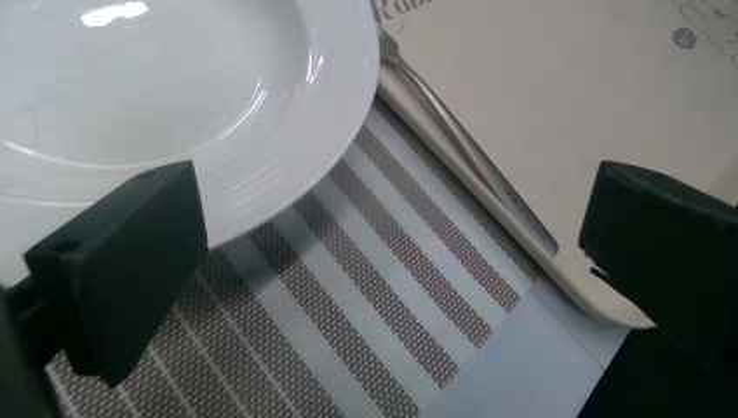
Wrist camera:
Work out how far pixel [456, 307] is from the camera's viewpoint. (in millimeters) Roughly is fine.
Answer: About 162 millimeters.
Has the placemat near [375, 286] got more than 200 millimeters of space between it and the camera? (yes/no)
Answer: No.
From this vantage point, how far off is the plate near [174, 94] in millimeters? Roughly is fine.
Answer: About 166 millimeters.
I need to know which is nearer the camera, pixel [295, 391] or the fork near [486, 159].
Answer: Pixel [295, 391].
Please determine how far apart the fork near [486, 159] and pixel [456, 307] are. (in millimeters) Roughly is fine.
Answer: About 78 millimeters.
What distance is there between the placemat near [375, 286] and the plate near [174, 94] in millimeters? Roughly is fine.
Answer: About 121 millimeters.
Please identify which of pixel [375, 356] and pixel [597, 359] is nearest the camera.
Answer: Pixel [375, 356].
